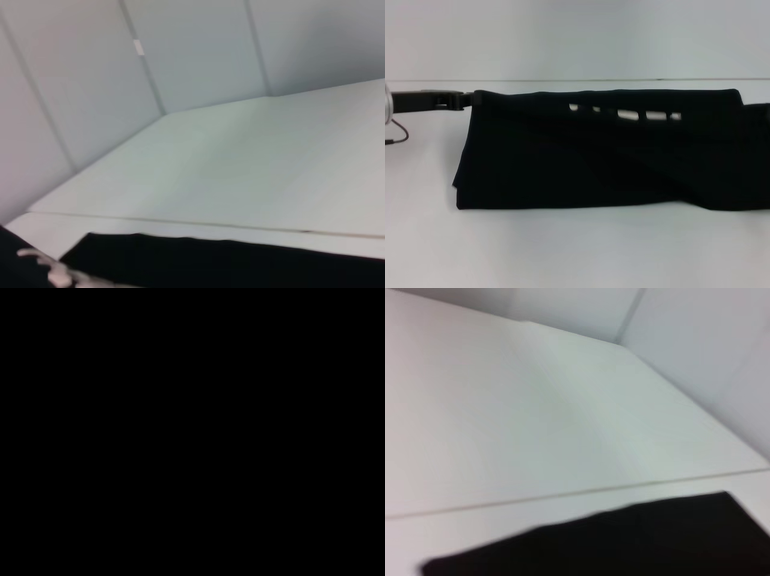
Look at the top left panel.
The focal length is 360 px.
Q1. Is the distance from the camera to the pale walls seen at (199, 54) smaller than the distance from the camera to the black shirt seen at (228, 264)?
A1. No

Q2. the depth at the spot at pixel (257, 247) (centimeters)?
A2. 45.2 centimeters

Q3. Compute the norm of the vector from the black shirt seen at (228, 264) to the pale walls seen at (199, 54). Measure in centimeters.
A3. 79.9 centimeters

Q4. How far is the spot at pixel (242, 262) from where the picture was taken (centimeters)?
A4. 43.5 centimeters

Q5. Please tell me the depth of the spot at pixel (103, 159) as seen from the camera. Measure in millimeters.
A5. 1070 millimeters

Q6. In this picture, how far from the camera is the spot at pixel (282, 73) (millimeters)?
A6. 1033 millimeters

